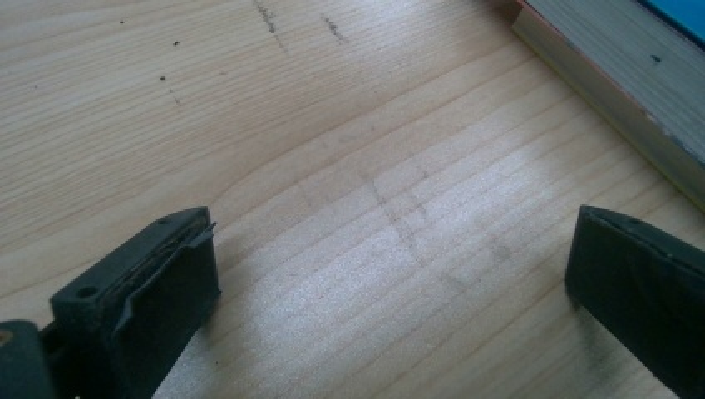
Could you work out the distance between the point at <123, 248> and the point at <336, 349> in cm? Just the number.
5.4
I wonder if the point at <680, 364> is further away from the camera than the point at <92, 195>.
no
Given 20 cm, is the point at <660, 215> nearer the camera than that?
yes
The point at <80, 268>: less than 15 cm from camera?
yes
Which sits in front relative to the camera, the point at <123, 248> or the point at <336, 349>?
point at <123, 248>
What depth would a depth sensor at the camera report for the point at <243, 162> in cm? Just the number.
11.4
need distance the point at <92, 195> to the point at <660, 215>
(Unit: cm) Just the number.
17.1
